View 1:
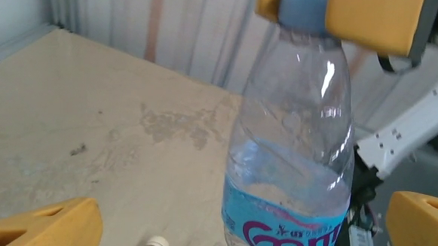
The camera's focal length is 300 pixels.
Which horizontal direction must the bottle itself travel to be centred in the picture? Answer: left
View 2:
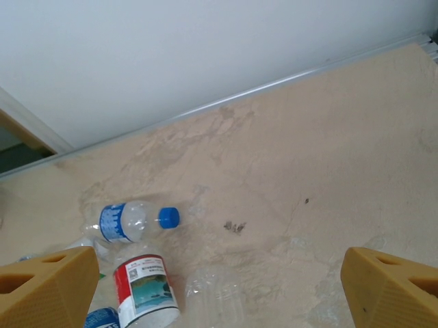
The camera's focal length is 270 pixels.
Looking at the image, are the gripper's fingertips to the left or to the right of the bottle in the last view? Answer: right
